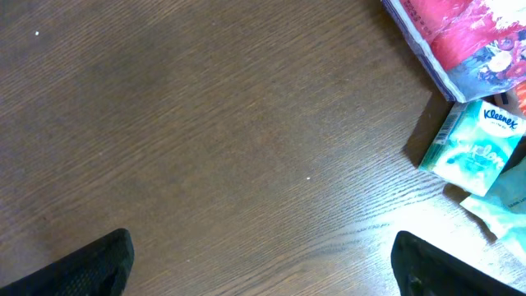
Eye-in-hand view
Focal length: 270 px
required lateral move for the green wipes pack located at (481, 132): right
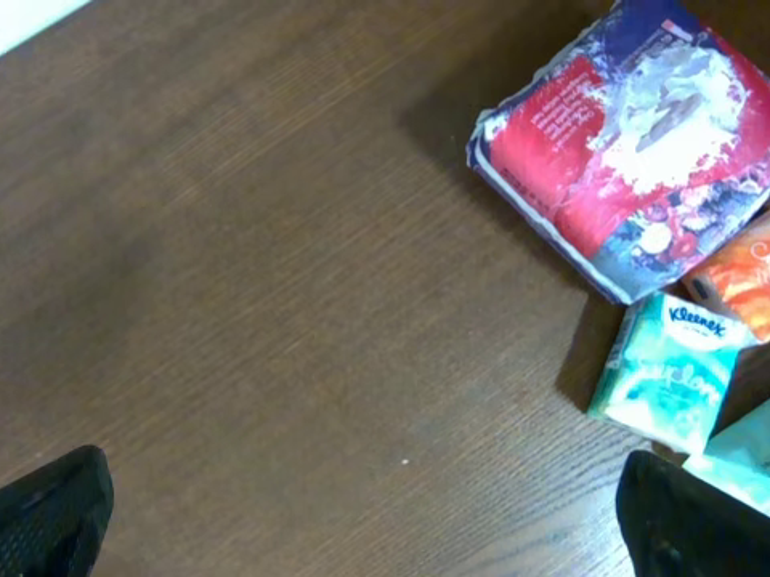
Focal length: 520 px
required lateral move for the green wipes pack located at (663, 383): right
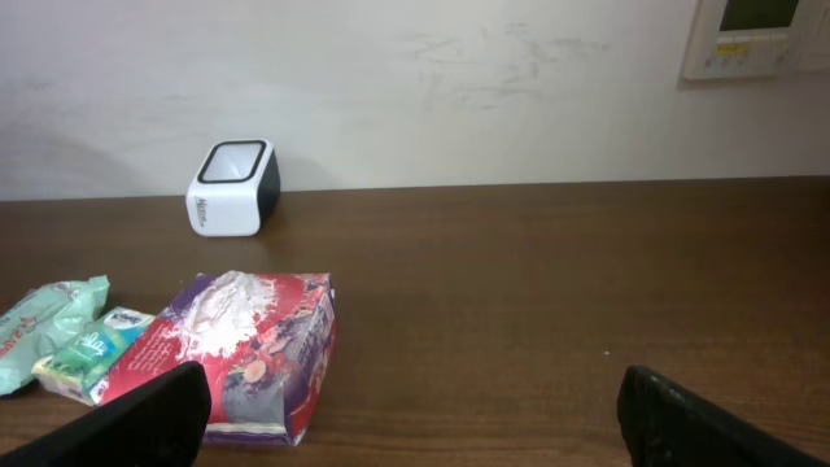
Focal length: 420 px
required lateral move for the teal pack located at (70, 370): left
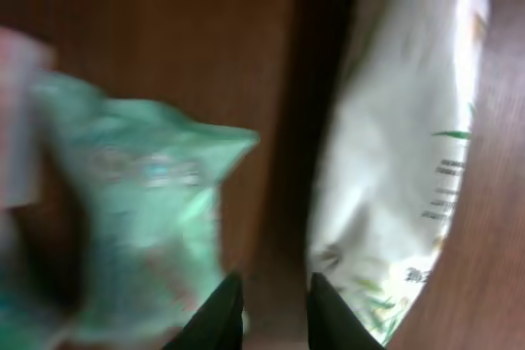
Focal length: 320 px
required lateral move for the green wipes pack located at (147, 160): left
